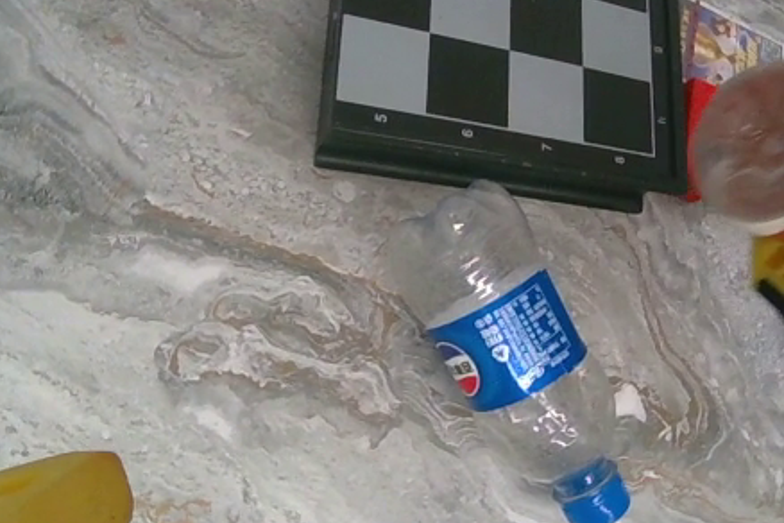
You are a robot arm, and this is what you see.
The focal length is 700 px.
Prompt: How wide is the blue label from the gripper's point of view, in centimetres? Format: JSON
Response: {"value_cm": 5}

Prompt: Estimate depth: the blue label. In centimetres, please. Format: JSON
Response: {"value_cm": 28}

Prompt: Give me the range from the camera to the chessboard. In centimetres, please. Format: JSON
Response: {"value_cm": 33}

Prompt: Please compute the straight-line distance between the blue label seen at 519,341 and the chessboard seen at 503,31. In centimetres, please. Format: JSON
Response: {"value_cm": 15}

